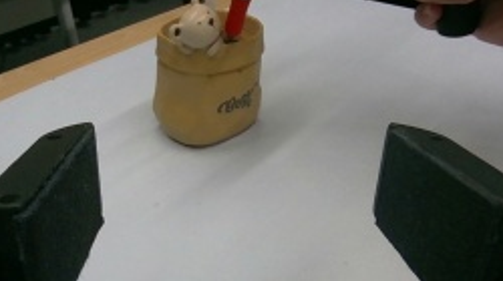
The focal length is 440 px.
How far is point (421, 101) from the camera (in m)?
0.371
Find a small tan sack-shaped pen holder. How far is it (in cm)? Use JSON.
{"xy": [208, 97], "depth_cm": 30.3}
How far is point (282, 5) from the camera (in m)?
0.576
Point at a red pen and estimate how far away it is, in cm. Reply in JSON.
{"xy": [240, 1], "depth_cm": 25.3}
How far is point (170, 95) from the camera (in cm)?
31.4
